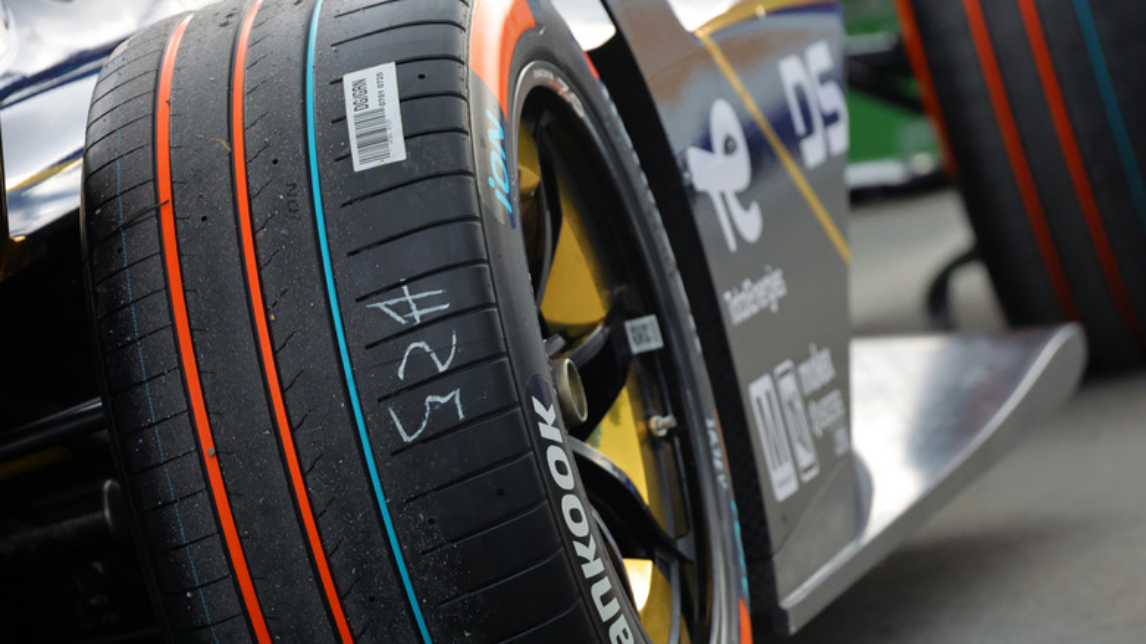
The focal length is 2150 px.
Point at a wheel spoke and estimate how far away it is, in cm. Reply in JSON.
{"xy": [628, 510], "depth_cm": 163.6}
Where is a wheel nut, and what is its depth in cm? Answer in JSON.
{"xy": [569, 391], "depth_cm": 149.8}
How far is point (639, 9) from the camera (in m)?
1.768
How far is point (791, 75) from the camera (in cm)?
197.7
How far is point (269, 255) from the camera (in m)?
1.391
